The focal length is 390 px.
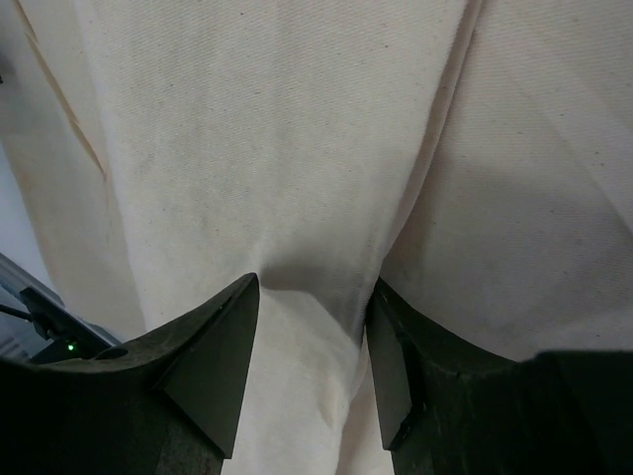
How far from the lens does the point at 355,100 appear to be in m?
0.106

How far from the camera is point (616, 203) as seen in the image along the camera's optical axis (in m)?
0.089

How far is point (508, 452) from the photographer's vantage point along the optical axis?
0.041 m

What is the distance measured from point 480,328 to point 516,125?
68mm

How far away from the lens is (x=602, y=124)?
0.083m

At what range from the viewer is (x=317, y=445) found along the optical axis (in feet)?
0.642

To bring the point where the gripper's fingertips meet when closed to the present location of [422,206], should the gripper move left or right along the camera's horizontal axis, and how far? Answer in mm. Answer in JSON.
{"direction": "right", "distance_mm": 34}

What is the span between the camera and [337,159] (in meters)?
0.117

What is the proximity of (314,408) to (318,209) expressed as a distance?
0.344 feet

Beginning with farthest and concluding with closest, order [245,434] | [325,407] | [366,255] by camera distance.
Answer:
1. [245,434]
2. [325,407]
3. [366,255]

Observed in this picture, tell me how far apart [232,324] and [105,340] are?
334 millimetres

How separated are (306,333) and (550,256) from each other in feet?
0.308

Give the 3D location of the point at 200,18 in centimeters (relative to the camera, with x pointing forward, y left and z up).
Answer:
(11.9, 3.9, 6.7)

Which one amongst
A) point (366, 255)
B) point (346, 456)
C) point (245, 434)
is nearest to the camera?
point (366, 255)

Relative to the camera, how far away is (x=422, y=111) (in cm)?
9.8

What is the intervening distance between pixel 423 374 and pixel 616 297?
0.069m

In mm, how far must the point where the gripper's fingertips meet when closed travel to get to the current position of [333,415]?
69

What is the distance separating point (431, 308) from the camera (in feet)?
0.443

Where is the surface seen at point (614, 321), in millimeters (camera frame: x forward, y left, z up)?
(104, -78, -23)

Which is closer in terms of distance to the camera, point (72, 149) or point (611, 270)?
point (611, 270)

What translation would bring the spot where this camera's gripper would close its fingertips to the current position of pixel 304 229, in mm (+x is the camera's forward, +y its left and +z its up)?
(-15, 2, 21)

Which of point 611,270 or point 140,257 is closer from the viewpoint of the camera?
point 611,270

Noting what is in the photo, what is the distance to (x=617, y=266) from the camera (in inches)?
3.79

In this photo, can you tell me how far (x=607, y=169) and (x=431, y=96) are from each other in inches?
1.70

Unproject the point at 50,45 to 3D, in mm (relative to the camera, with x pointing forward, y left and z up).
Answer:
(170, 121, 84)

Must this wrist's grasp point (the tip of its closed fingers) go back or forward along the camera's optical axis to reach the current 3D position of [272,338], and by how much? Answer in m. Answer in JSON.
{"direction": "forward", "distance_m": 0.022}

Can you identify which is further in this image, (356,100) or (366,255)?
(366,255)
